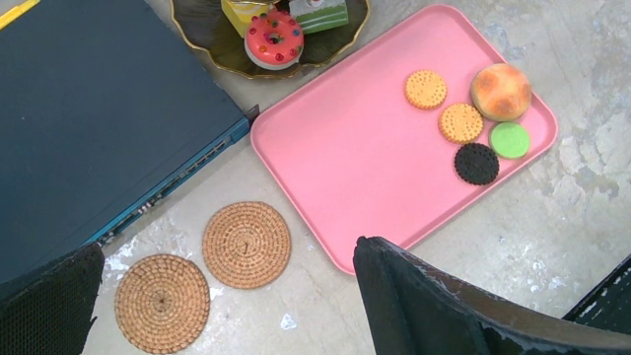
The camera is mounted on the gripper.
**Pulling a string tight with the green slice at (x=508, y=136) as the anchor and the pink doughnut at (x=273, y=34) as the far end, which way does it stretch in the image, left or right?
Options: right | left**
left

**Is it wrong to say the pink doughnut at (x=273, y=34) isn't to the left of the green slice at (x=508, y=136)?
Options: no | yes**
yes

